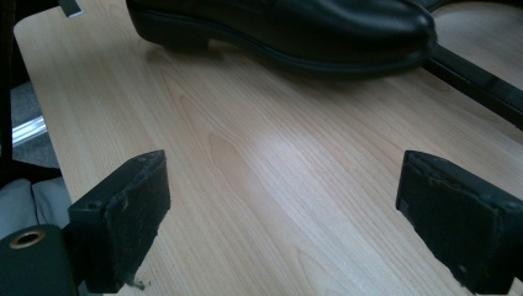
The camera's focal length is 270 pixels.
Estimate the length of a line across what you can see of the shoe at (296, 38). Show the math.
Real span ~ 27.6 cm
Edges: (144, 38), (434, 38)
Apparent span = 434 - 144 = 290 px
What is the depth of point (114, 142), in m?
0.250
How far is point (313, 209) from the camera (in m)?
0.210
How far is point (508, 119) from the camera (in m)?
0.246
